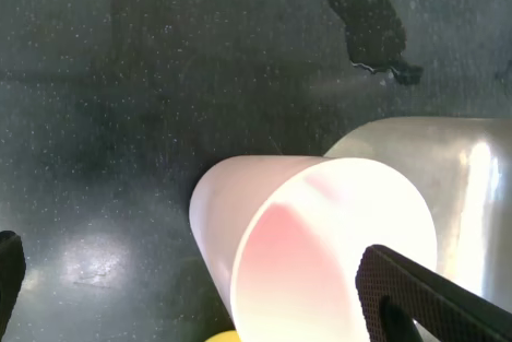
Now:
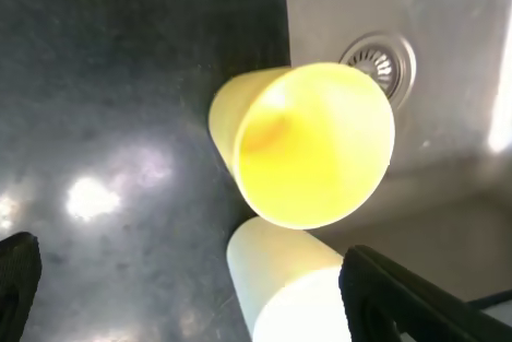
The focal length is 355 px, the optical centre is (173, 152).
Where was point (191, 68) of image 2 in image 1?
[177, 313]
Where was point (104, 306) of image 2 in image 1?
out of view
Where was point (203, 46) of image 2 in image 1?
[194, 291]
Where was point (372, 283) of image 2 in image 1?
on the gripper
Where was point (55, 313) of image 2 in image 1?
out of view
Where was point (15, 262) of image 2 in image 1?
on the gripper
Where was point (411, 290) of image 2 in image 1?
on the gripper
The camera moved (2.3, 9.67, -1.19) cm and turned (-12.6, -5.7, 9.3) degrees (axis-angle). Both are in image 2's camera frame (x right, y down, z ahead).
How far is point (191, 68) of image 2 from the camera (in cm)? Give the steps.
In image 1: (177, 313)
Lens distortion: small
Without the rotation = (177, 313) rotated by (12.6, 5.7, -9.3) degrees = (229, 222)
Parallax in y = 222 - 68 = 154 px
Pixels from centre = 222 - 152 = 70 px
Depth = (focal length * move down - pixels from centre * move ahead) / parallax = (355 * 9.67 - 70 * (-1.19)) / 154 = (3432.85 - (-83.3)) / 154 = 3516.15 / 154 = 22.8 cm
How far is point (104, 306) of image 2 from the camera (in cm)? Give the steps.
In image 1: out of view, so can't triangulate
Depth ~ 25.4 cm
